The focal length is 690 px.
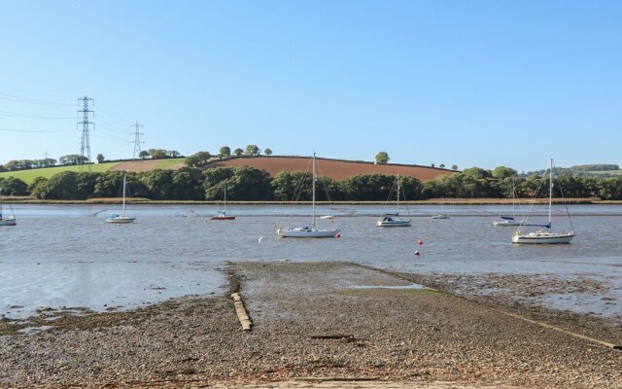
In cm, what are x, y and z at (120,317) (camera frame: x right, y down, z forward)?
(-578, 372, 2089)

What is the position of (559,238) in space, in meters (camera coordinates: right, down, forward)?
(21.23, 3.78, 59.00)

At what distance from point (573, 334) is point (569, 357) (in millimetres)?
3243

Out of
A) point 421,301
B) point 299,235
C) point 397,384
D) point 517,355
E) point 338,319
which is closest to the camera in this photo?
point 397,384

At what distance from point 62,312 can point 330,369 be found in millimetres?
11526

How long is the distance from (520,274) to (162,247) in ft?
101

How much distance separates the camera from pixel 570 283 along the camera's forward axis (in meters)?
31.0

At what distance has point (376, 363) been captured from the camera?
14.5 m

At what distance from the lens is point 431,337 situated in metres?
17.6

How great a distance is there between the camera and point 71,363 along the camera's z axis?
14.8 meters

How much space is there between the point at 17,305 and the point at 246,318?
8498 mm

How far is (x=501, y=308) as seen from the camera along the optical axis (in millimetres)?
23281

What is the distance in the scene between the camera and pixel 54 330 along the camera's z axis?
61.5 feet

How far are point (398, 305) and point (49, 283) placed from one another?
15.8 m

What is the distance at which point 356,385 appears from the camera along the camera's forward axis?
12438 millimetres

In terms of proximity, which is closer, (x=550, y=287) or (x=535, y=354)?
(x=535, y=354)

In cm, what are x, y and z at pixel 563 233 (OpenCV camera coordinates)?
(2423, 378, 6631)

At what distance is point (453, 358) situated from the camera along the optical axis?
49.6 feet

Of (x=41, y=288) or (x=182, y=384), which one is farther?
(x=41, y=288)

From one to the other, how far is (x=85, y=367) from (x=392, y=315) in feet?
32.2

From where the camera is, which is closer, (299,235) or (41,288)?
(41,288)

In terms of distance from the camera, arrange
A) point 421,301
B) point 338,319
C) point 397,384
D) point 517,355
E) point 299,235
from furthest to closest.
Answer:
point 299,235 > point 421,301 > point 338,319 > point 517,355 > point 397,384

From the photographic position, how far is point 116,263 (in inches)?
1635
